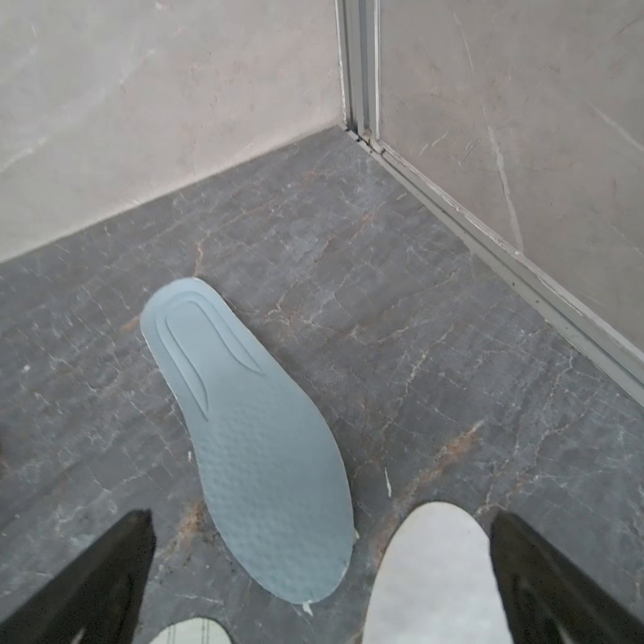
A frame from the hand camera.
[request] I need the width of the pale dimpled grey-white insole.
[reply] ~0.083 metres
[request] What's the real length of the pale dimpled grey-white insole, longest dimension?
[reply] ~0.233 metres
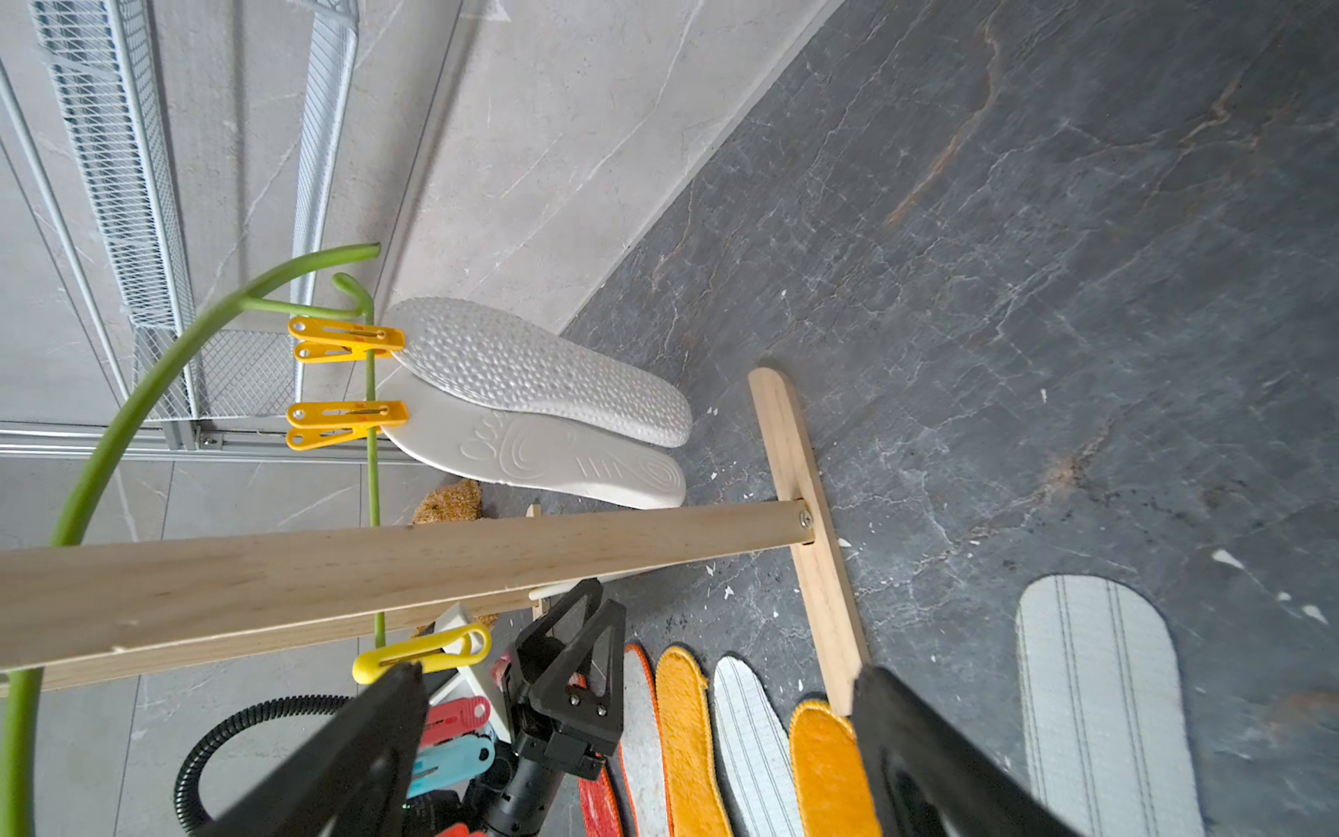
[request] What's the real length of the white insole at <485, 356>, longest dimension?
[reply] ~0.233 metres
